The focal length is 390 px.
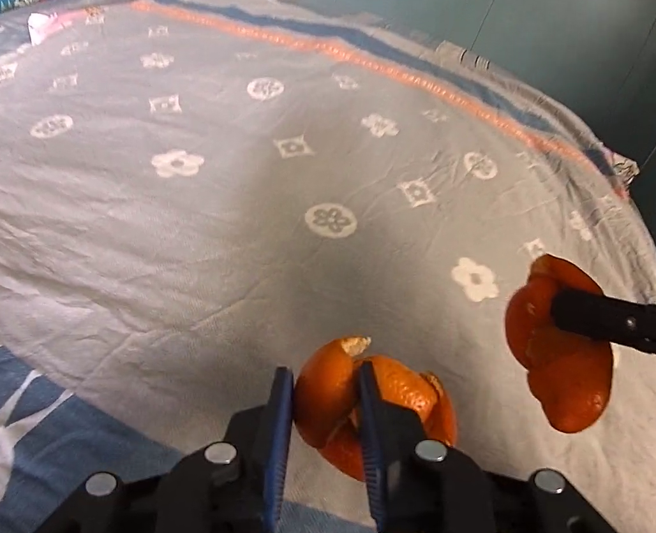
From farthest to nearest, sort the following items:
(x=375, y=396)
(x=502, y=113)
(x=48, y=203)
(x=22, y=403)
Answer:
1. (x=502, y=113)
2. (x=48, y=203)
3. (x=22, y=403)
4. (x=375, y=396)

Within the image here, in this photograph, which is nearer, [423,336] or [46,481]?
[46,481]

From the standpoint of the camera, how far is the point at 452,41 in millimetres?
1335

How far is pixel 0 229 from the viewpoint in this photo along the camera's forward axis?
0.216m

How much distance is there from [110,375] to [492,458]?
231 millimetres

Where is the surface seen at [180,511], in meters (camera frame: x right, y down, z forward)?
(-0.028, 0.046, 0.059)

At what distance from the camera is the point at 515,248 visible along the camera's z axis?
1.219ft

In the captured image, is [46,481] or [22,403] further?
[22,403]

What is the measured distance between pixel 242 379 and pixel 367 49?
639mm

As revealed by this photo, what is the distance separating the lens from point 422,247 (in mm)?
334

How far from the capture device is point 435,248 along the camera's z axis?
1.105 feet

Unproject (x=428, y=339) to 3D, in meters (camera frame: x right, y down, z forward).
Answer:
(0.071, 0.051, 0.266)

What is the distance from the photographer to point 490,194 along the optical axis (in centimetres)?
41.7

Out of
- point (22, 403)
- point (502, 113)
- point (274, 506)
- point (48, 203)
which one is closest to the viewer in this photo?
point (274, 506)

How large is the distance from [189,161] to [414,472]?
0.327 meters

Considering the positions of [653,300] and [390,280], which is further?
[653,300]

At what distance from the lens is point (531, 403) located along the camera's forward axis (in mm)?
248

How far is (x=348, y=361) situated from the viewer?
0.410 feet

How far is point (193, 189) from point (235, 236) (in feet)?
0.215

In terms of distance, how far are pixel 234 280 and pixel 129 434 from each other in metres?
0.123

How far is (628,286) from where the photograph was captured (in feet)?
1.284

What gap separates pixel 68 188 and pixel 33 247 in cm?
7.1

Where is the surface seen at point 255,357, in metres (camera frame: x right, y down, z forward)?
(-0.042, 0.052, 0.220)
